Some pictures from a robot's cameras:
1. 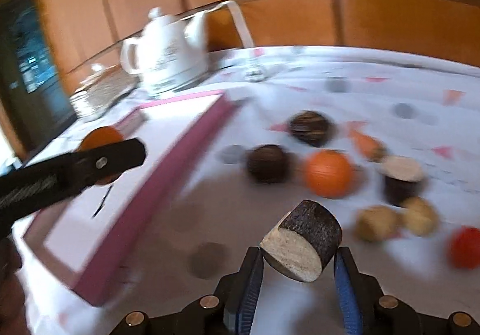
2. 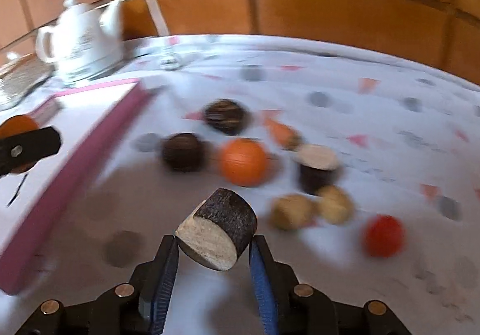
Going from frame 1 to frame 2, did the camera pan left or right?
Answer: right
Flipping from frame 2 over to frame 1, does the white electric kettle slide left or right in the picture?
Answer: right
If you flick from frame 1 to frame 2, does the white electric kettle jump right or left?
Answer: left
